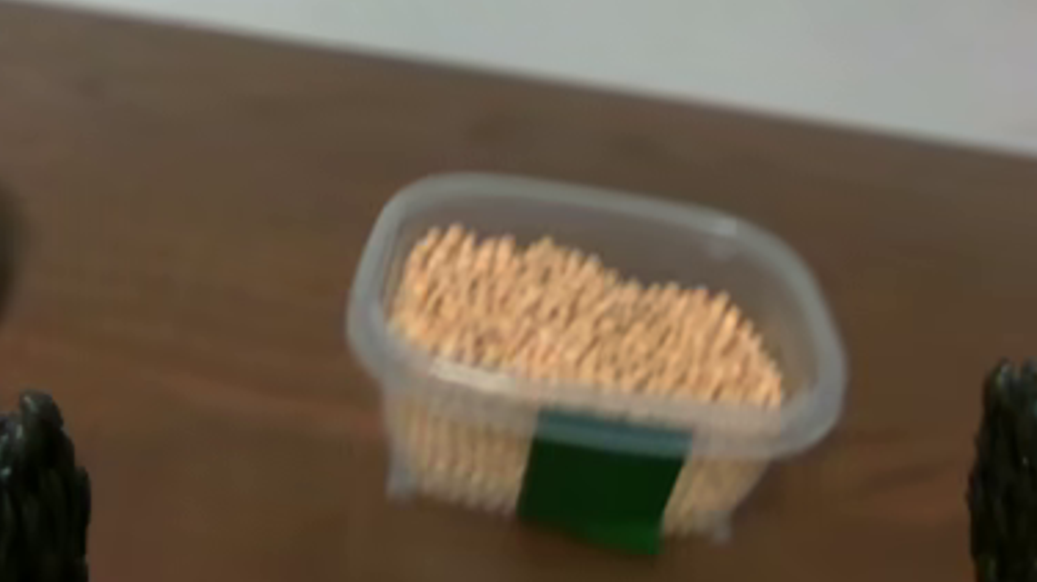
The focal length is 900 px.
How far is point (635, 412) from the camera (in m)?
0.252
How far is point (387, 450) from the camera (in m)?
0.319
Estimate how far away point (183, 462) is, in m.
0.302
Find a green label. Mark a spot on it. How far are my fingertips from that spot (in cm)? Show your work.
Where the fingertips would meet: pixel (505, 492), depth ≈ 9.5 cm
Green label: pixel (599, 489), depth ≈ 27.9 cm
Forward = object depth - fingertip depth = 27.9 - 9.5 = 18.4 cm
Right of the fingertips ≈ 2.9 cm
Down from the fingertips ≈ 6.7 cm
Total distance = √(forward² + right² + down²) = √(18.4² + 2.9² + 6.7²) = 19.8 cm
